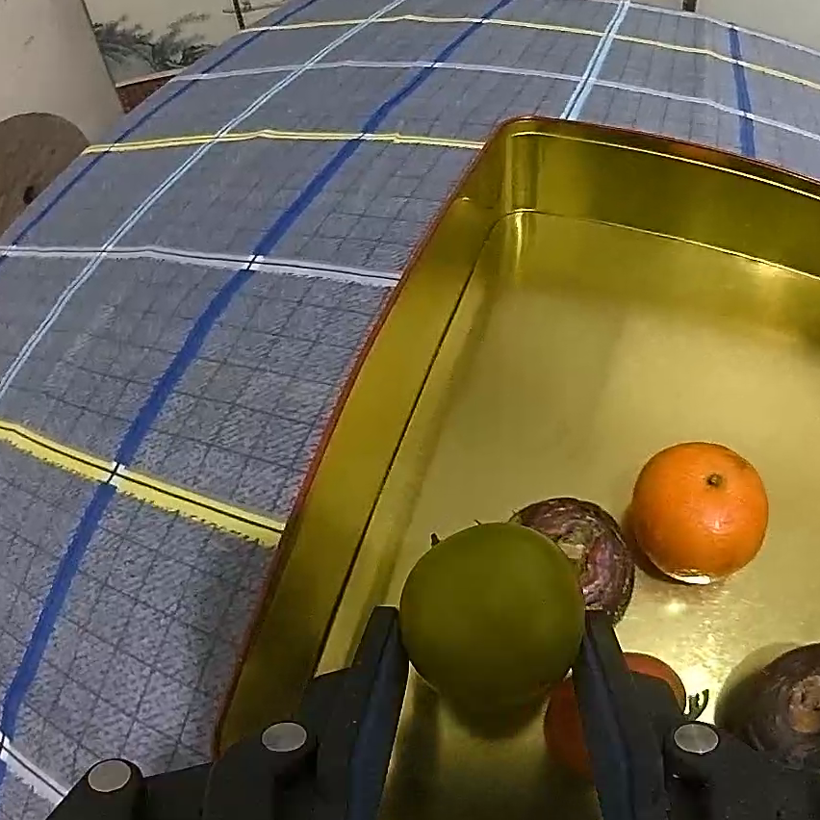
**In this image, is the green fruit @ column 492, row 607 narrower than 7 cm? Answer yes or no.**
yes

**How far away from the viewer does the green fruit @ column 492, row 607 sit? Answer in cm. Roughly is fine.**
approx. 10 cm

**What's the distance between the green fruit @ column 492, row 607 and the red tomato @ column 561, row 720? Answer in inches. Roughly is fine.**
approx. 2 in

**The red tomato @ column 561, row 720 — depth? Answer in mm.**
approx. 130 mm

